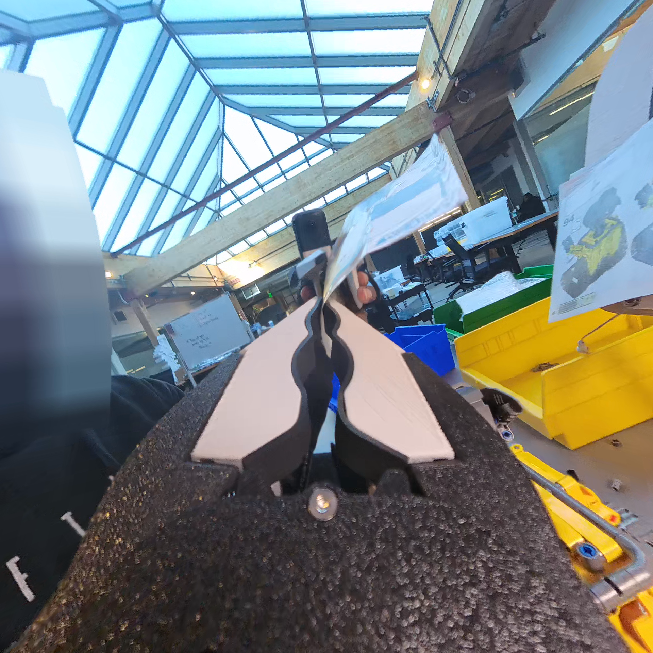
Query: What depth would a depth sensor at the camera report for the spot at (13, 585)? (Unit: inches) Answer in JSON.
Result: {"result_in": 7.9}
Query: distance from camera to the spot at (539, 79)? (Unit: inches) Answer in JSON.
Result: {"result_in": 166.8}
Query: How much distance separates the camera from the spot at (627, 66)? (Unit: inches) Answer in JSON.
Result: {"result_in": 8.8}
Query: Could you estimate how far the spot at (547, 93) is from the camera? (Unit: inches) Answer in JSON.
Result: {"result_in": 167.4}
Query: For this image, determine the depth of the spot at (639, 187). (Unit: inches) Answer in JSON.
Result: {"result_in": 7.2}
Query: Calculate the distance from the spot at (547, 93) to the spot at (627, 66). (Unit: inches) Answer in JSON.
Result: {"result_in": 242.5}
